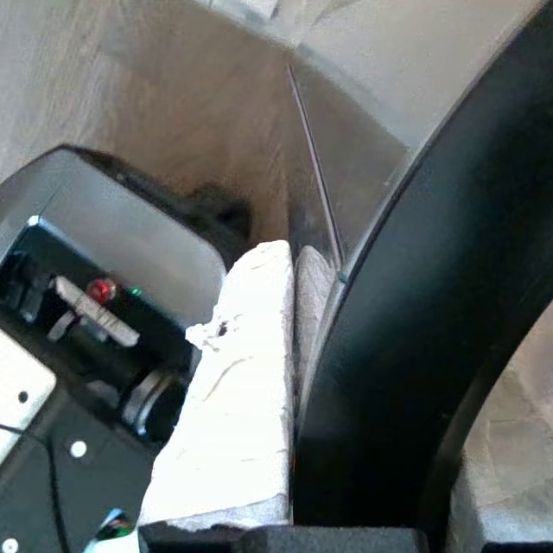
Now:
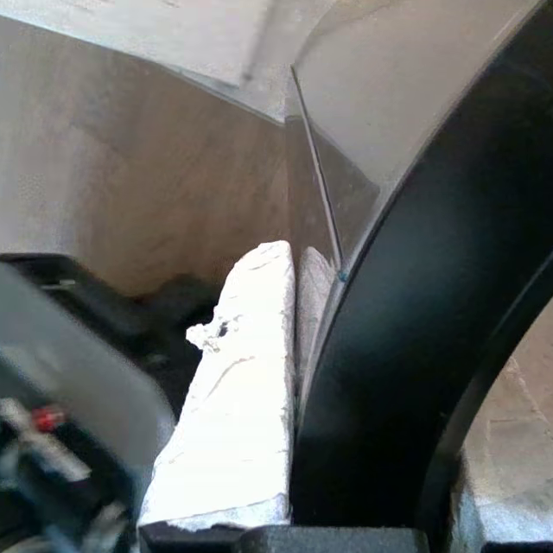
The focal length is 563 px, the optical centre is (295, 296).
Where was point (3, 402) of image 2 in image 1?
[55, 281]
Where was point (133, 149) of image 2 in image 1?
[160, 75]
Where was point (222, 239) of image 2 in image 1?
[243, 159]
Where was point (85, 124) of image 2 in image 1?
[111, 51]
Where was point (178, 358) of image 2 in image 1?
[224, 240]
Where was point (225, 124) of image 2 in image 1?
[252, 54]
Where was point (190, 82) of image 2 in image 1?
[219, 14]
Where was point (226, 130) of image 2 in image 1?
[252, 58]
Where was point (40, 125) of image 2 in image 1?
[64, 51]
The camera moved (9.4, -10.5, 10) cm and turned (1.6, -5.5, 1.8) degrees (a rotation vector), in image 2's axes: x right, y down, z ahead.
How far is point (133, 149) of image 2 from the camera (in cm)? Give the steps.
In image 1: (160, 75)
Lens distortion: small
With the camera's turn undone = (160, 75) rotated by (-1.6, 5.5, -1.8) degrees = (211, 100)
Shift in x = 211 - 133 = 78 px
Pixels from centre = 211 - 295 = -84 px
Depth = (focal length * move right - pixels from centre * move ahead) / shift = (563 * 9.4 - (-84) * 10) / 78 = (5292.2 - (-840)) / 78 = 6132.2 / 78 = 78.6 cm
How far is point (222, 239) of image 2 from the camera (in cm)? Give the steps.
In image 1: (243, 159)
Lens distortion: small
With the camera's turn undone = (243, 159) rotated by (-1.6, 5.5, -1.8) degrees = (293, 177)
Shift in x = 293 - 222 = 71 px
Pixels from centre = 293 - 295 = -2 px
Depth = (focal length * move right - pixels from centre * move ahead) / shift = (563 * 9.4 - (-2) * 10) / 71 = (5292.2 - (-20)) / 71 = 5312.2 / 71 = 74.8 cm
